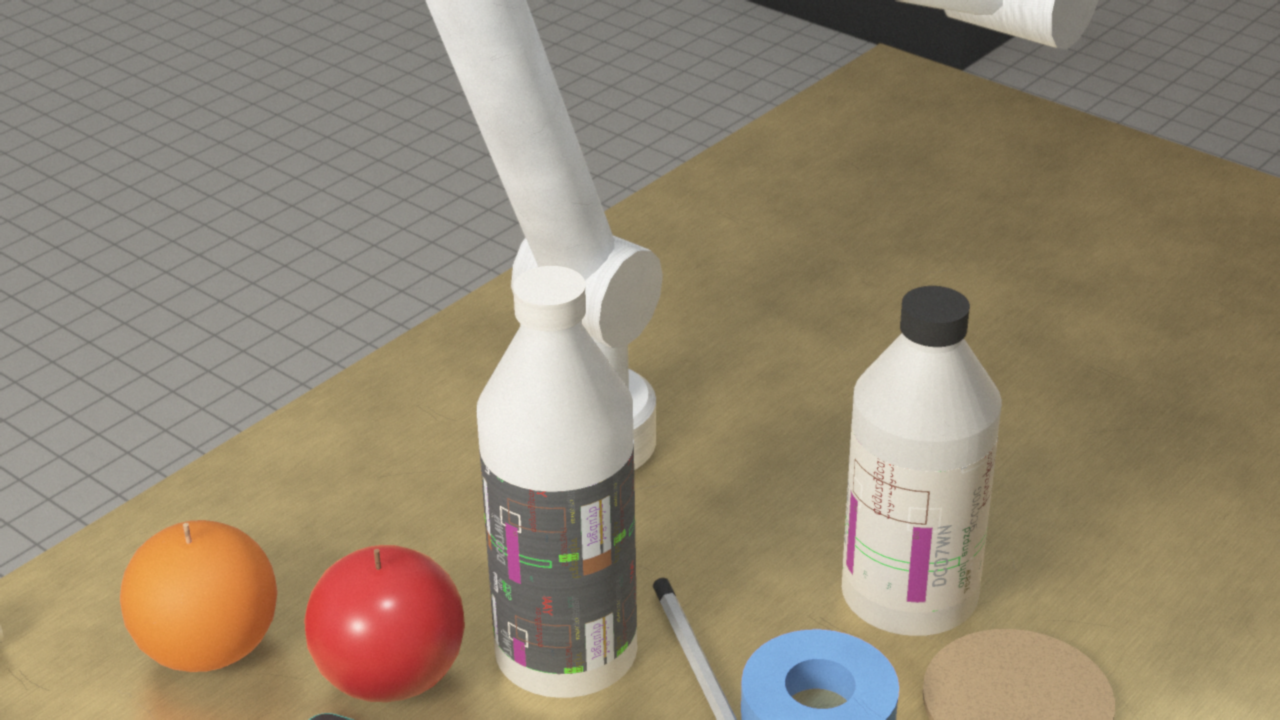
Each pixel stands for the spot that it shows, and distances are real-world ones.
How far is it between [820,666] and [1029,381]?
0.910ft

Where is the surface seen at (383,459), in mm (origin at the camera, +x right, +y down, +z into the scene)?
(-138, 54, 1051)

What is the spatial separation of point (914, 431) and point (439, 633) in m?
0.230

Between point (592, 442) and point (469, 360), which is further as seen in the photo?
point (469, 360)

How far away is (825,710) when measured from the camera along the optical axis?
868 millimetres

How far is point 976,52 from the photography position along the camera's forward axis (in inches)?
111.67

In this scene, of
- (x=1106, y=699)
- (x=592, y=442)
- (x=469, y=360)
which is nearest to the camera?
(x=592, y=442)

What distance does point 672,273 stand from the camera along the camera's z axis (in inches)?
47.19

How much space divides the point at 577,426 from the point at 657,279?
0.628 feet

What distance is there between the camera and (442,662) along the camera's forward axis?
2.886 ft

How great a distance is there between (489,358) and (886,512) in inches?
12.31

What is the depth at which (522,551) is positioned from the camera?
857mm

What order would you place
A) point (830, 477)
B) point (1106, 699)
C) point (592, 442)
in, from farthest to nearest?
point (830, 477), point (1106, 699), point (592, 442)

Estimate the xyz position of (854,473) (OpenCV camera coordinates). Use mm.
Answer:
(100, 53, 908)

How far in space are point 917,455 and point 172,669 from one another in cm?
36.3

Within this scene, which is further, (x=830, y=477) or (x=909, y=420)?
(x=830, y=477)

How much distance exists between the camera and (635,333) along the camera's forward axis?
997 mm

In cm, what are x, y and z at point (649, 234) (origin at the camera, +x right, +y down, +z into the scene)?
(0.6, -7.9, 123.6)

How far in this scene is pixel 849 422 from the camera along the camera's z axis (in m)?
1.073

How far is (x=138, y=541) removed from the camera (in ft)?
3.274

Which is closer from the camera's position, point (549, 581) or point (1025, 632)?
point (549, 581)

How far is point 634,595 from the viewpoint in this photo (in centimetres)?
90.2

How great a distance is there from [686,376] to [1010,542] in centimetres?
21.8
